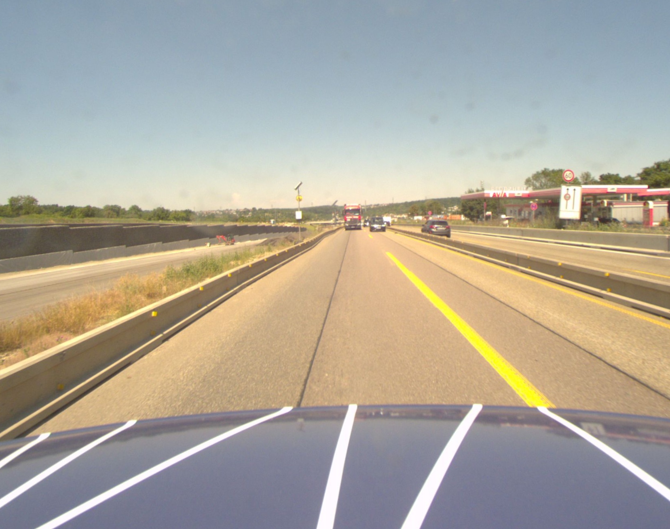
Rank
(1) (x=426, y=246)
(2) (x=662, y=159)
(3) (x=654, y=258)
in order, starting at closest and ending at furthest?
1. (3) (x=654, y=258)
2. (1) (x=426, y=246)
3. (2) (x=662, y=159)

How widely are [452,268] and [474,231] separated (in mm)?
25756

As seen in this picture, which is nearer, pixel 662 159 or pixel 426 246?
pixel 426 246

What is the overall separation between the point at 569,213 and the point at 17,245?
1962 inches

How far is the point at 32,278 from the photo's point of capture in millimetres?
32370

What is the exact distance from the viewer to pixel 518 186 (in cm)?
4976

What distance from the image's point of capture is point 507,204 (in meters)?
73.9

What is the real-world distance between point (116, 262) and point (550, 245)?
4498 centimetres

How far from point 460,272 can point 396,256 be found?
4854 millimetres

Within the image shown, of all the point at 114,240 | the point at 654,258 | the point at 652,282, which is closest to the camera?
the point at 652,282

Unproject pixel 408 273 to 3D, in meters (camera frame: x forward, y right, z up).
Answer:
(10.56, 2.17, -0.25)

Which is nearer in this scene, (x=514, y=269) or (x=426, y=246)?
(x=514, y=269)

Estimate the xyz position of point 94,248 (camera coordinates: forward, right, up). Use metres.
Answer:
(49.98, -31.27, 2.23)

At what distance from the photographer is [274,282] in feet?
33.9

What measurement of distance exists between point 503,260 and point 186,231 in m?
72.8

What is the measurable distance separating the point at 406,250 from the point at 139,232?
54257 mm

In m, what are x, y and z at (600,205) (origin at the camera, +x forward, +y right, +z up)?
(47.66, 36.27, 7.98)

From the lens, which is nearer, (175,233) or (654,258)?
(654,258)

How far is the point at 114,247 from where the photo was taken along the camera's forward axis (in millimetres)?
53462

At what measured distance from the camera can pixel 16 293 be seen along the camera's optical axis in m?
23.7

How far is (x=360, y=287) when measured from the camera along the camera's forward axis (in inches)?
352

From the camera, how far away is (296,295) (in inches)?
328

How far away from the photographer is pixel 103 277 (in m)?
29.7
